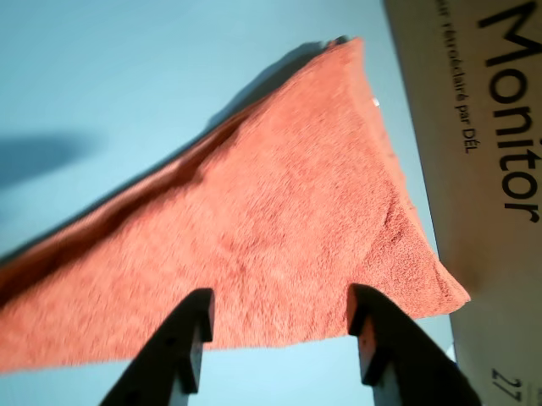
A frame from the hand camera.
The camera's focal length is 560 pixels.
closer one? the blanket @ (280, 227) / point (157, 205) Point (157, 205), it seems.
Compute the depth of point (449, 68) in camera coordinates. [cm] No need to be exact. Close to 23 cm.
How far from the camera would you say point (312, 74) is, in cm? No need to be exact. Its depth is about 23 cm.
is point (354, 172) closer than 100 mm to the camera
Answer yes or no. No
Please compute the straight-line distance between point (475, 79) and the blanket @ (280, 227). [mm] It comes to 101 mm.
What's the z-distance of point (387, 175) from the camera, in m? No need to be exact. Close to 0.26 m.
